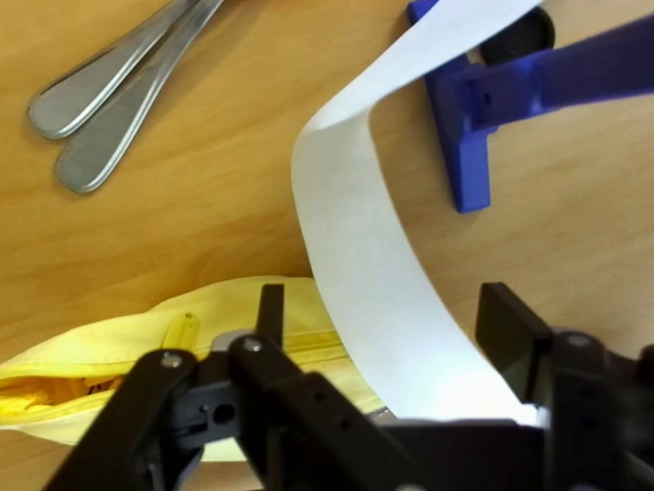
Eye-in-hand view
lens-to-pixel [492, 423] distance (metres) = 0.099
lens-to-pixel [634, 149] distance (metres) = 0.248
lens-to-pixel [107, 52] distance (metres) = 0.222
